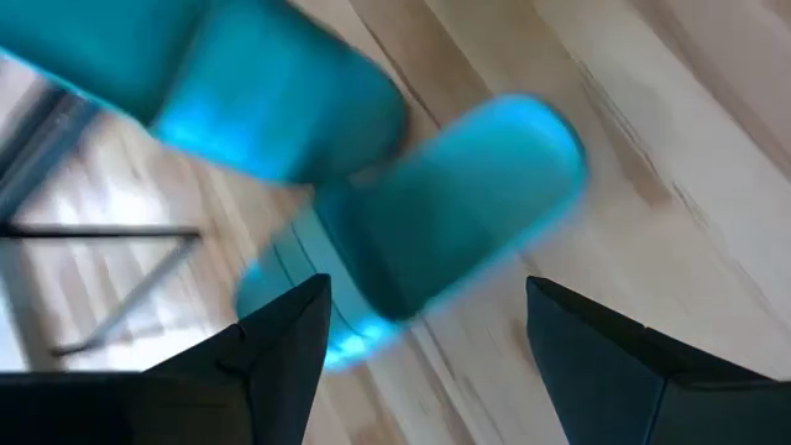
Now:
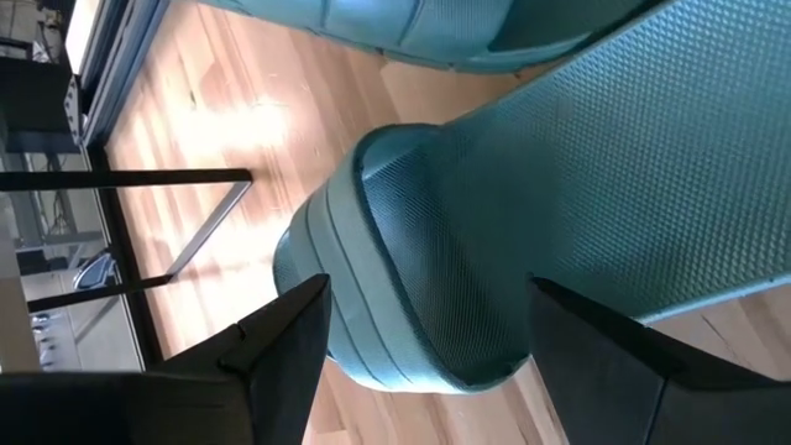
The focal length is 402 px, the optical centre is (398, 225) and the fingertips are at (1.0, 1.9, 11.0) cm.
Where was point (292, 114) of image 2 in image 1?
[241, 186]
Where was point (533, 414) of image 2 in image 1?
[437, 370]
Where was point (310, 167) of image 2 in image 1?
[259, 226]
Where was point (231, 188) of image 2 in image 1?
[177, 248]
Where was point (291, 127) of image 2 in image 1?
[240, 196]
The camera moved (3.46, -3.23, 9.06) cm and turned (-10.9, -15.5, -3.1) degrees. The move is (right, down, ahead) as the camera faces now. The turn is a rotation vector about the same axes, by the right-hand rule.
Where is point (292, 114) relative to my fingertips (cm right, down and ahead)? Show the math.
In image 1: (241, 186)
Lens distortion: small
With the camera's turn undone = (241, 186) rotated by (10.9, 15.5, 3.1) degrees = (358, 106)
Parallax in x = 358 − 292 = 66 px
Pixels from centre = 358 − 398 = -40 px
Depth = (focal length × move right − pixels from centre × move ahead) ÷ parallax = (402 × 3.46 − (-40) × 9.06) ÷ 66 = (1390.92 − (-362.4)) ÷ 66 = 1753.32 ÷ 66 = 26.6 cm
Right of the camera = (x − centre x) × depth ÷ focal length = (292 − 398) × 26.6 ÷ 402 = -7.0 cm
Down from the camera = (y − centre y) × depth ÷ focal length = (114 − 225) × 26.6 ÷ 402 = -7.3 cm
From the fingertips = (right, down, depth) − fingertips = (-7.0, -7.3, 26.6) − (1.0, 1.9, 11.0) = (-8.0, -9.2, 15.6) cm
Between the fingers? no
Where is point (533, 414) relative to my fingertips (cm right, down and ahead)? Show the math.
In image 1: (437, 370)
Lens distortion: small
With the camera's turn undone = (437, 370) rotated by (10.9, 15.5, 3.1) degrees = (542, 299)
Parallax in y = 299 − 414 = -115 px
Pixels from centre = 299 − 225 = 74 px
Depth = (focal length × move down − pixels from centre × move ahead) ÷ parallax = (402 × (-3.23) − 74 × 9.06) ÷ (-115) = (-1298.46 − 670.44) ÷ (-115) = -1968.9 ÷ (-115) = 17.1 cm
Right of the camera = (x − centre x) × depth ÷ focal length = (533 − 398) × 17.1 ÷ 402 = 5.7 cm
Down from the camera = (y − centre y) × depth ÷ focal length = (414 − 225) × 17.1 ÷ 402 = 8.0 cm
From the fingertips = (right, down, depth) − fingertips = (5.7, 8.0, 17.1) − (1.0, 1.9, 11.0) = (4.7, 6.1, 6.1) cm
Between the fingers? no
